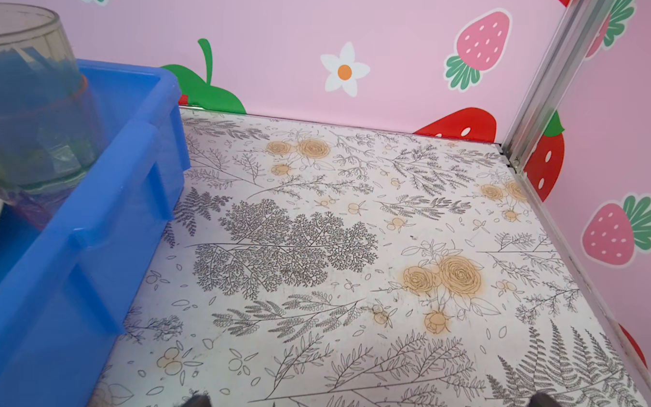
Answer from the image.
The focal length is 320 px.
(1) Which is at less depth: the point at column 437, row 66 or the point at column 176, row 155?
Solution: the point at column 176, row 155
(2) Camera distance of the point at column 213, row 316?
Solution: 241 millimeters
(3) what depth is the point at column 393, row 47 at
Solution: 423 millimeters
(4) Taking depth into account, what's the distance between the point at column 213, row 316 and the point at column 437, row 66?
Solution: 388 millimeters
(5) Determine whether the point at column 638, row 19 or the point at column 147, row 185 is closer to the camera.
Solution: the point at column 147, row 185
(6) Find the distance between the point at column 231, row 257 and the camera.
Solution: 280 millimeters
